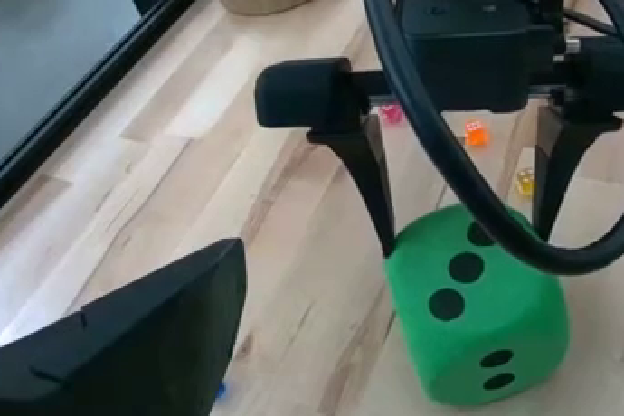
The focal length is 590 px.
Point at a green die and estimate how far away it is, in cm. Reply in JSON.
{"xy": [483, 313], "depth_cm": 26.7}
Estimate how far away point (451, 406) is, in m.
0.32
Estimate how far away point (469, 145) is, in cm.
44.2
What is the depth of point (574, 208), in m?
0.39
